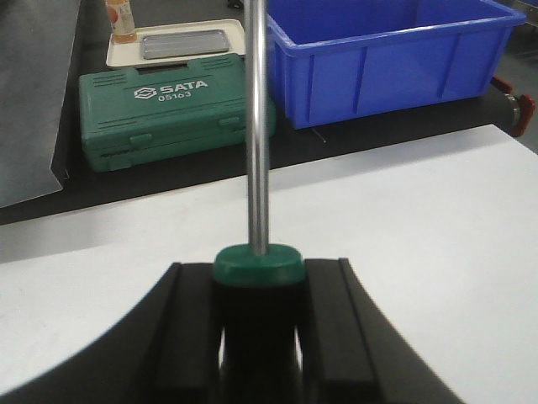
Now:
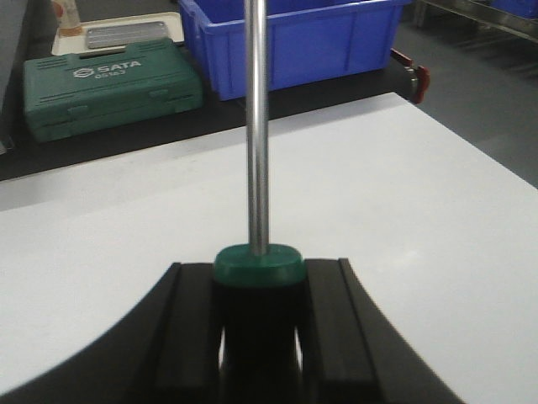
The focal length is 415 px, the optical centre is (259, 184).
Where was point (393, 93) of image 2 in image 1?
[492, 125]
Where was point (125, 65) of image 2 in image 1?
[190, 85]
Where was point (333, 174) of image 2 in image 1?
[434, 230]
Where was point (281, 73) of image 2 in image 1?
[367, 100]
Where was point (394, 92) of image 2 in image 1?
[493, 124]
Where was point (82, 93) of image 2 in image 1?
[145, 118]
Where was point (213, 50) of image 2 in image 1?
[292, 74]
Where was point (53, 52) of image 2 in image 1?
[108, 63]
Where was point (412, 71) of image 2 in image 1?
[514, 100]
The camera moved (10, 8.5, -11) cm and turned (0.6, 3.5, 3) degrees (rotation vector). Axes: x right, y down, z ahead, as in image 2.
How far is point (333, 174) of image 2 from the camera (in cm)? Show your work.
Match in image 1: (434, 230)
Lens distortion: small
With the camera's turn undone = (434, 230) rotated by (-0.6, -3.5, -3) degrees = (407, 225)
Parallax in x = 407 - 333 = 74 px
Pixels from centre = 407 - 259 = 148 px
Depth = (focal length * move right - pixels from centre * move ahead) / parallax = (415 * 10 - 148 * (-11)) / 74 = (4150 - (-1628)) / 74 = 5778 / 74 = 78.1 cm
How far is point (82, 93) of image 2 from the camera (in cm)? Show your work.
Match in image 1: (145, 118)
Lens distortion: small
With the camera's turn undone = (145, 118) rotated by (-0.6, -3.5, -3) degrees = (114, 128)
Parallax in y = 128 - 93 = 35 px
Pixels from centre = 128 - 184 = -56 px
Depth = (focal length * move down - pixels from centre * move ahead) / parallax = (415 * 8.5 - (-56) * (-11)) / 35 = (3527.5 - 616) / 35 = 2911.5 / 35 = 83.2 cm
